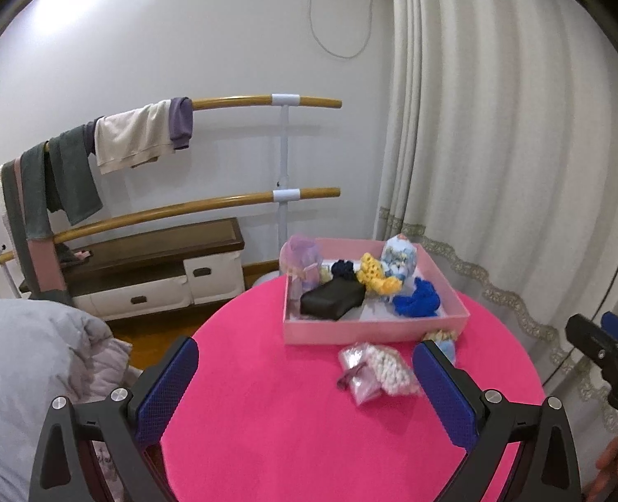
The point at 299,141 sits 144.0 centimetres from the camera.
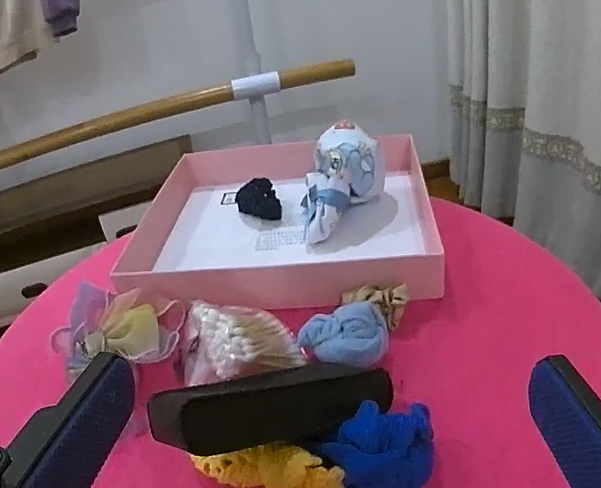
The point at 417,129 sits 185.0 centimetres from the camera.
